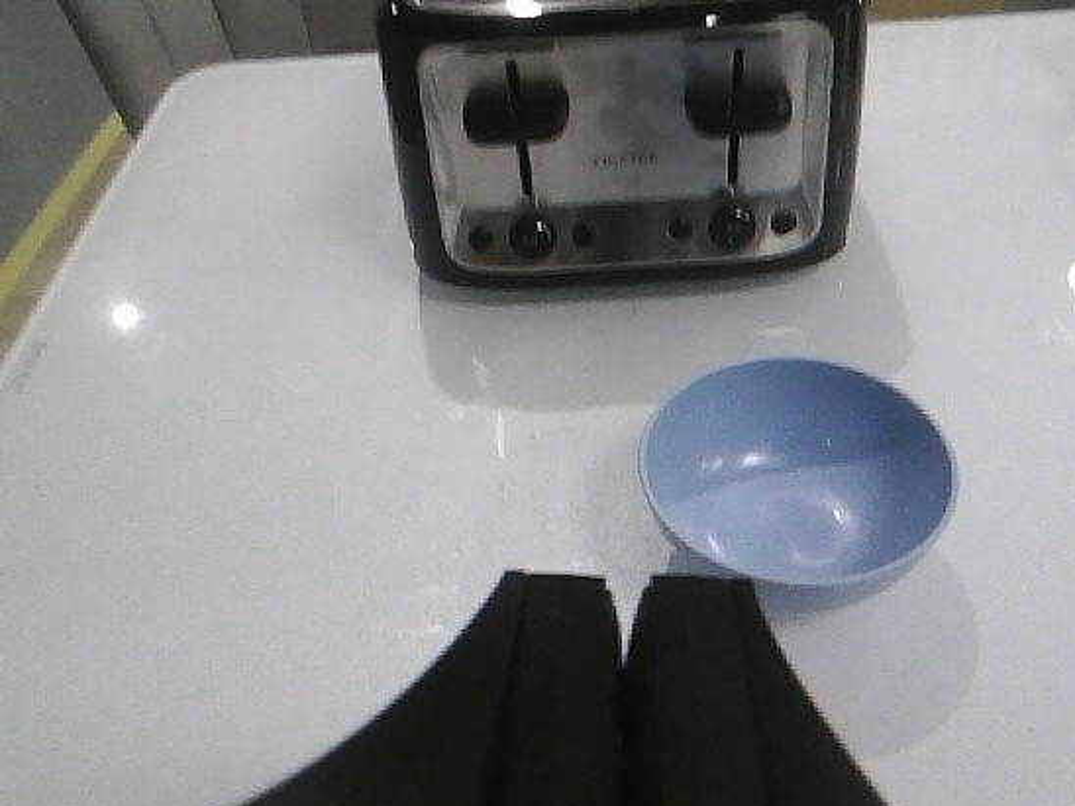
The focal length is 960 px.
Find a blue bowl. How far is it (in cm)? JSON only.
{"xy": [795, 471], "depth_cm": 47.7}
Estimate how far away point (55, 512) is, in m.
0.49
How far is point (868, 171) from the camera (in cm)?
68.0
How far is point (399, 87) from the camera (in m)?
0.50
